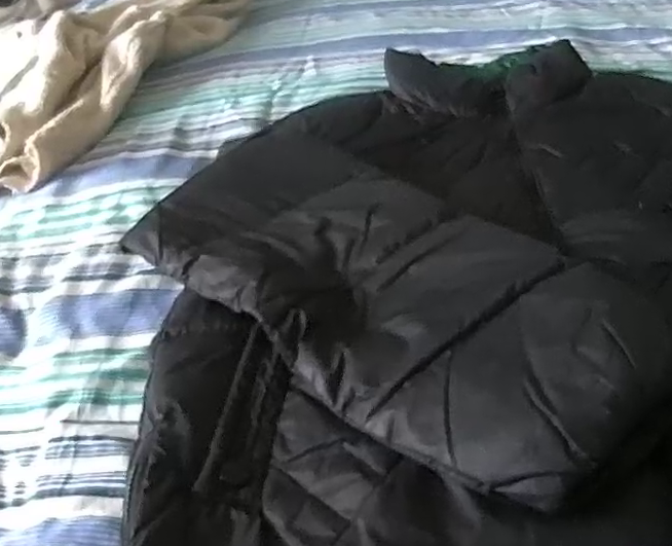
What's the depth to the spot at pixel (202, 460)?
[1] 27.2 cm [2] 14.0 cm
[1] 27.2 cm
What's the depth to the spot at pixel (643, 20)?
[1] 81.3 cm [2] 40.3 cm [3] 164.1 cm
[1] 81.3 cm
What's the depth to the spot at pixel (455, 280)?
[1] 17.3 cm [2] 32.3 cm [3] 60.4 cm
[2] 32.3 cm
What's the depth to the spot at pixel (402, 465)?
[1] 25.0 cm [2] 12.3 cm [3] 50.6 cm
[1] 25.0 cm
What's the depth to the spot at pixel (183, 64)?
[1] 82.9 cm [2] 181.4 cm [3] 397.0 cm [4] 37.9 cm
[1] 82.9 cm
What's the depth to the spot at pixel (52, 461)?
[1] 32.7 cm [2] 86.2 cm [3] 53.1 cm [4] 20.1 cm
[1] 32.7 cm
Compute the norm of the vector from the spot at pixel (455, 280) to the spot at pixel (183, 64).
[1] 39.6 cm [2] 171.9 cm [3] 105.4 cm [4] 64.6 cm
[4] 64.6 cm
Can you tell how far the spot at pixel (620, 405) is from the camera?
[1] 36.2 cm [2] 14.5 cm [3] 22.9 cm [4] 57.3 cm
[3] 22.9 cm
